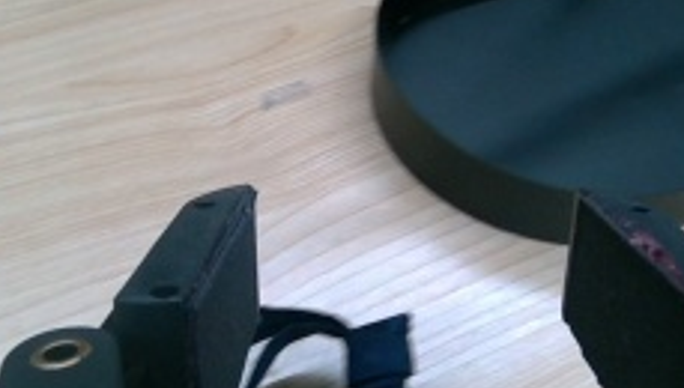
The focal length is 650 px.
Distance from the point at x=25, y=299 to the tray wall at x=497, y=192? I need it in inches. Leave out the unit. 6.2
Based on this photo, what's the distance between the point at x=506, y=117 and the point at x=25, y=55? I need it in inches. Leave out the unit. 8.1
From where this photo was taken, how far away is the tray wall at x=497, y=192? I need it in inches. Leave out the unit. 8.6
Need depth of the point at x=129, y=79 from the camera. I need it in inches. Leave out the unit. 10.7
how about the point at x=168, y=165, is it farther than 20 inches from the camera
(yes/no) no
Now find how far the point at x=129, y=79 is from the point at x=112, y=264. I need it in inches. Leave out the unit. 3.6
